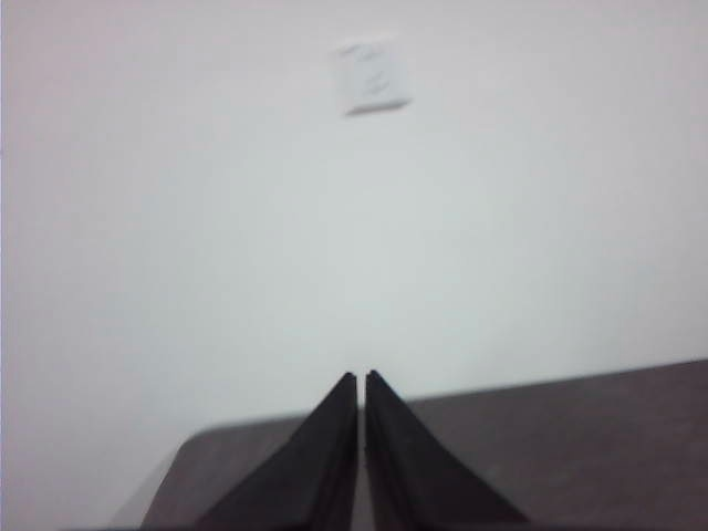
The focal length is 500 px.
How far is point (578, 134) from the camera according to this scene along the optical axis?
753mm

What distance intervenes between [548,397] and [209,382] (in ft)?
1.714

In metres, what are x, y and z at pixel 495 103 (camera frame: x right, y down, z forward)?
(0.193, -0.237, 0.734)

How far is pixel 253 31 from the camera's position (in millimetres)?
691

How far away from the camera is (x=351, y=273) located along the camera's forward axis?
2.489ft

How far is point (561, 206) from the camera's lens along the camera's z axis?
2.523ft

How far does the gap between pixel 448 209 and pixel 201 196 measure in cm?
36.1

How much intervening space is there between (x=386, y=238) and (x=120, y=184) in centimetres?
38.4

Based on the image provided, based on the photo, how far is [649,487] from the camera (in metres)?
0.581

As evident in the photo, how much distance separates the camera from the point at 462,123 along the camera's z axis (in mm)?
736

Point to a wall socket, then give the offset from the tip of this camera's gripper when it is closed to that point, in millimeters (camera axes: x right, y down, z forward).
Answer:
[374, 74], offset (16, -304, 598)

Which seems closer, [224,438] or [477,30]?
[477,30]

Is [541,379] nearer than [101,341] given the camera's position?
No

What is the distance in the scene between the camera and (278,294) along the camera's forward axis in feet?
2.473

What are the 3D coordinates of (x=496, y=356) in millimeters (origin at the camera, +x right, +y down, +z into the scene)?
(214, 145, 806)

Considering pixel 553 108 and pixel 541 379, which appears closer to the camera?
pixel 553 108

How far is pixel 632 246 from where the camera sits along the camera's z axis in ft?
2.598

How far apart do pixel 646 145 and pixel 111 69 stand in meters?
0.779
